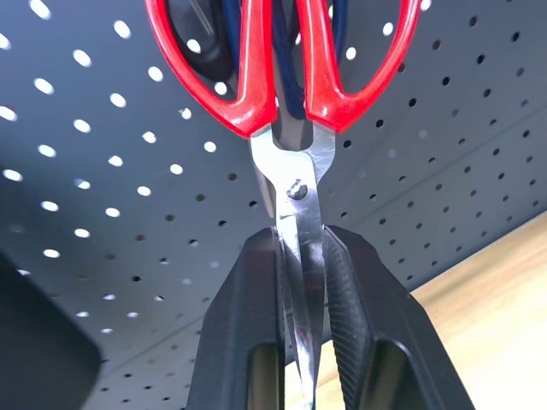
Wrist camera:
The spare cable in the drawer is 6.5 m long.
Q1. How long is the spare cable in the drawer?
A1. 6.5 m

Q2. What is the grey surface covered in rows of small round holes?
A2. It is a pegboard panel.

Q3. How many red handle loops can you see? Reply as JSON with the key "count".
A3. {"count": 2}

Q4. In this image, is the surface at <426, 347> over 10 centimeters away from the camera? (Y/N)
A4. N

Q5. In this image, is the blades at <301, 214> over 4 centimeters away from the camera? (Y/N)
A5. Y

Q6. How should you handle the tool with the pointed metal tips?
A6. Grip firmly, keep tips away from people.

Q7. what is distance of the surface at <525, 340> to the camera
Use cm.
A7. ~24.6 centimeters

